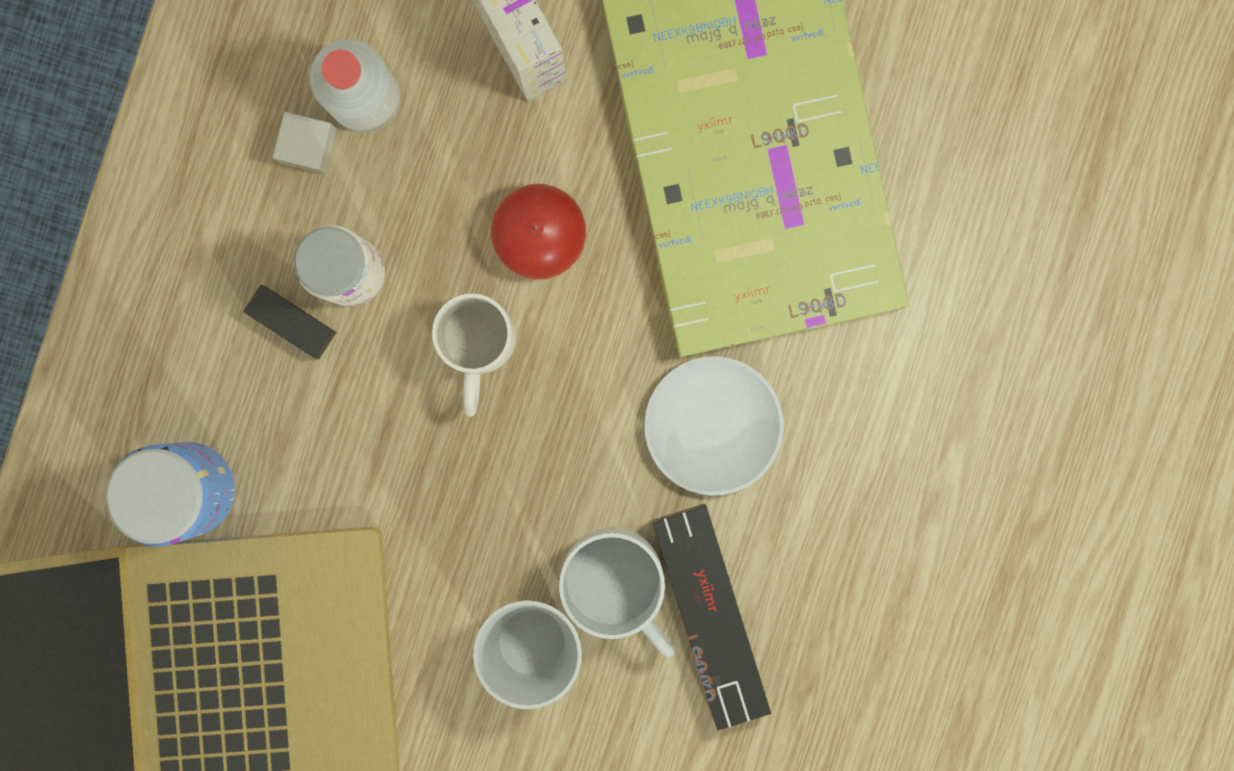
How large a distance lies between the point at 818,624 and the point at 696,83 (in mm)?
475

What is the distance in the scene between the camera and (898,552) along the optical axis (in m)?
1.866

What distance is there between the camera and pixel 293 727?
1854 mm

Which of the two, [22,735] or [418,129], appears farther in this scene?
[418,129]

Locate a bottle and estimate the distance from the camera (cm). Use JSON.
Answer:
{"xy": [355, 86], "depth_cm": 172.6}

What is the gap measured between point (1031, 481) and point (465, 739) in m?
0.538

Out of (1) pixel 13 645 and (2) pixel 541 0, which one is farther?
(2) pixel 541 0

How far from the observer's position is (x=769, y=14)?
71.35 inches

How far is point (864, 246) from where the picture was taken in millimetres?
1811

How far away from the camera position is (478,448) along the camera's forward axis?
186.7cm

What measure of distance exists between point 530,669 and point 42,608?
41.1cm

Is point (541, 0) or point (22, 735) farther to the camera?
point (541, 0)

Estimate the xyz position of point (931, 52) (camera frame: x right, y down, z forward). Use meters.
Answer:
(0.272, -0.288, 1.869)

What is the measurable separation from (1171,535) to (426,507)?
645mm

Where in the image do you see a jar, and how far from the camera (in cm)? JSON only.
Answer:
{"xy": [170, 492], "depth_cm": 172.0}

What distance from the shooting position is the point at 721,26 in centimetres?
181.2

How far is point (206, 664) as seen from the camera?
1.853 m

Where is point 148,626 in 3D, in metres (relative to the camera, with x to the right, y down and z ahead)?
(-0.402, 0.207, 1.854)

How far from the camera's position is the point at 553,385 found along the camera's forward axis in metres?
1.867
